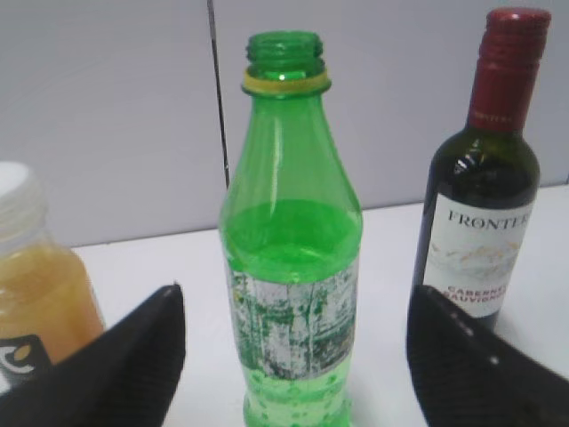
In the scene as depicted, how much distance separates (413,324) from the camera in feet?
0.37

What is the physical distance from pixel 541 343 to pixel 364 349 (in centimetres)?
13.6

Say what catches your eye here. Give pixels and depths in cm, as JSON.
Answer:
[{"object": "sprite", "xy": [290, 258], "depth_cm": 17.1}, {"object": "orange juice bottle", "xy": [36, 266], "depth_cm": 19.7}]

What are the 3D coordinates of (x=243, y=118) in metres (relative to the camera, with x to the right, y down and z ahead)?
(-0.042, -0.078, 0.416)

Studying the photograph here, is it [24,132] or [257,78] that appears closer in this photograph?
[257,78]

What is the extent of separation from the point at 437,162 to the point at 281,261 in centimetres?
14.0

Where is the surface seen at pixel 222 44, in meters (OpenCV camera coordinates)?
(-0.056, -0.135, 0.378)

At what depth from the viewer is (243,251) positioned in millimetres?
172

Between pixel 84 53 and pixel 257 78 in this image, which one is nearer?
pixel 257 78

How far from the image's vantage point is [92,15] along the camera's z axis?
1.148 ft

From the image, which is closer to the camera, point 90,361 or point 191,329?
point 90,361

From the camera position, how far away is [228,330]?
1.138 feet

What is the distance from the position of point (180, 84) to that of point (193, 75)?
0.01 meters

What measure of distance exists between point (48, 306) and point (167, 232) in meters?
0.27

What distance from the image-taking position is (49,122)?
15.27 inches

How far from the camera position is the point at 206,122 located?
0.42 metres

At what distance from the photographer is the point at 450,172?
0.25 meters

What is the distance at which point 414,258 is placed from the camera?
1.387 feet
